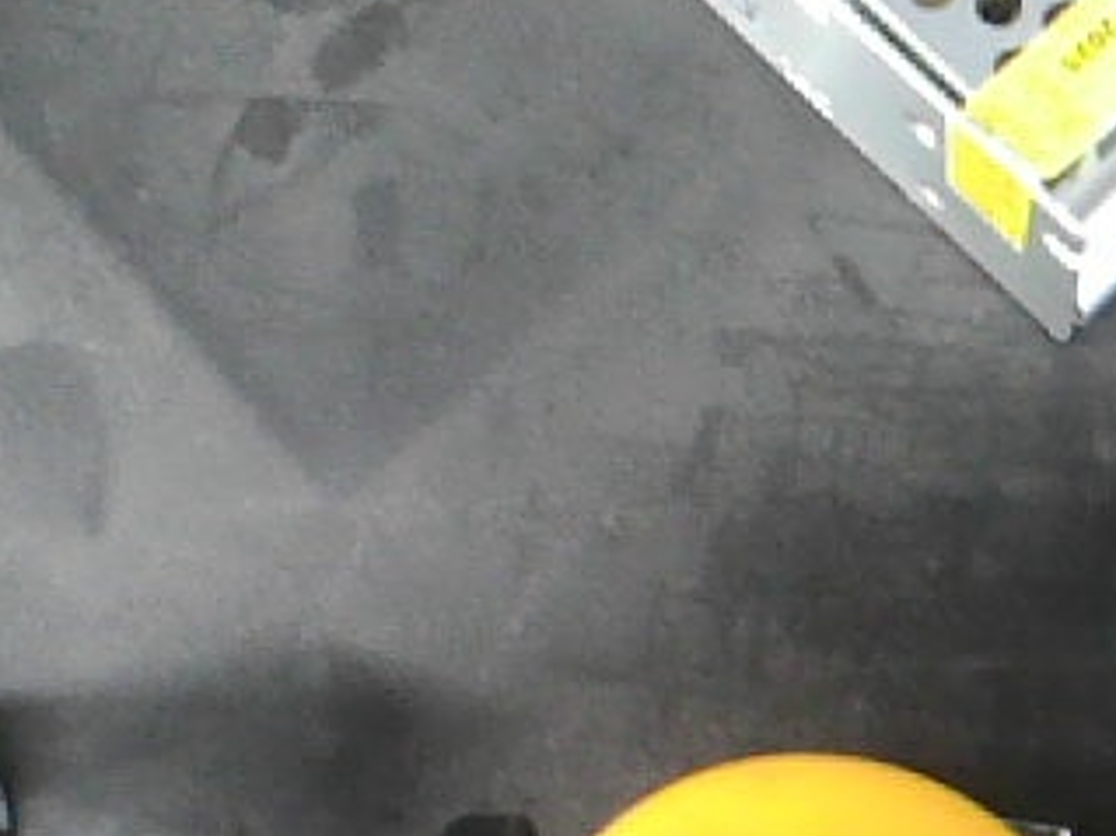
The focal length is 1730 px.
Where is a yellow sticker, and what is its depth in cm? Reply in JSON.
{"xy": [1089, 71], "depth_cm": 15.2}
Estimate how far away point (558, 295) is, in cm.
19.4
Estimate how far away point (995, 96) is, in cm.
15.3
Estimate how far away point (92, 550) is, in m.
0.194
